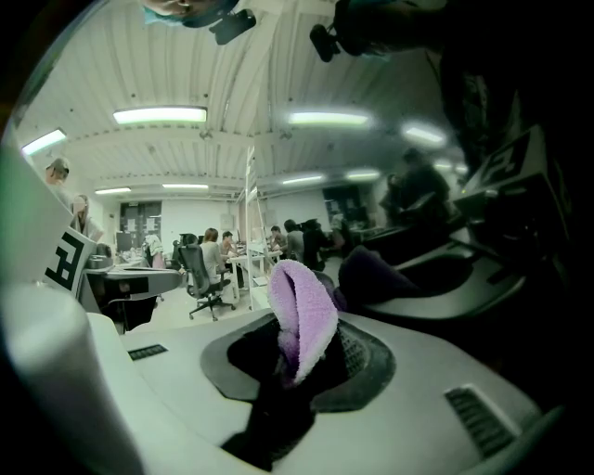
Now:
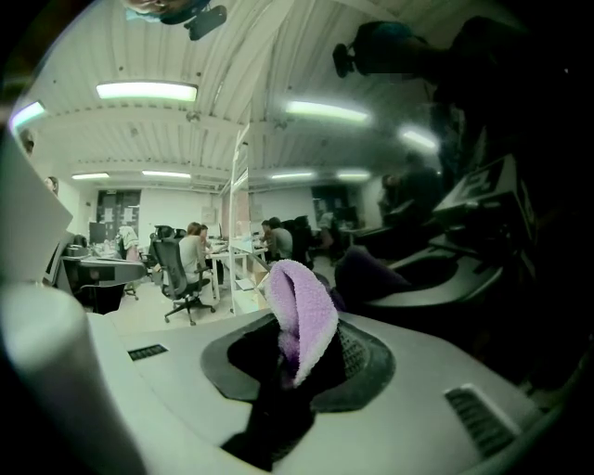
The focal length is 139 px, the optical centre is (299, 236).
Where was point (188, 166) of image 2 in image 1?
[205, 177]
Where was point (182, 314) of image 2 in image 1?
[205, 312]
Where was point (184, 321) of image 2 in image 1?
[207, 318]
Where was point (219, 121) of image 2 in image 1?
[230, 136]
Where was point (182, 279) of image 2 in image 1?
[205, 280]
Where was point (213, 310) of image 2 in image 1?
[234, 308]
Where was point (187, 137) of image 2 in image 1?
[202, 152]
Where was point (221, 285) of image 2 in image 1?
[241, 286]
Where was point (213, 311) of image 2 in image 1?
[233, 308]
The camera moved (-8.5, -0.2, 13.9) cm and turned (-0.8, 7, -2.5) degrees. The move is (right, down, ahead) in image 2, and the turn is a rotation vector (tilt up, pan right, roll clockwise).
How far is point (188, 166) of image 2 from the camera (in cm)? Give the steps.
Match in image 1: (205, 177)
Lens distortion: too large to triangulate
Estimated depth ≈ 302.3 cm
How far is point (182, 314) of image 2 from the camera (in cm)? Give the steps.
Match in image 1: (205, 312)
Lens distortion: too large to triangulate
Estimated depth ≈ 152.4 cm
